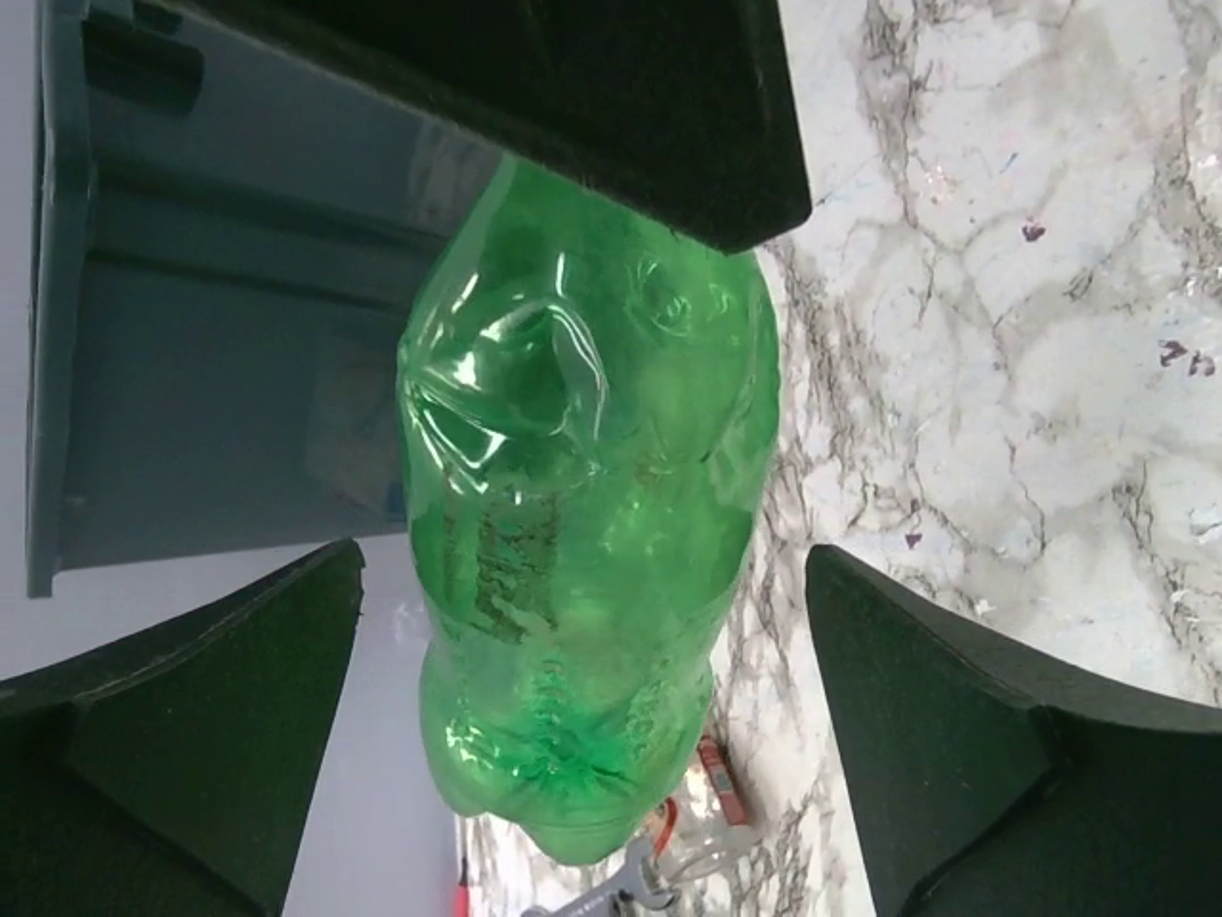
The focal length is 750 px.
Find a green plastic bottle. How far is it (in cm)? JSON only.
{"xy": [587, 354], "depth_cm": 9.2}
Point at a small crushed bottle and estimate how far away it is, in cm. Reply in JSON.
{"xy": [701, 830], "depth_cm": 46.7}
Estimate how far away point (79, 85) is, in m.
0.280
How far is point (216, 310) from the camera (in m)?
0.333
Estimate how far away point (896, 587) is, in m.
0.116
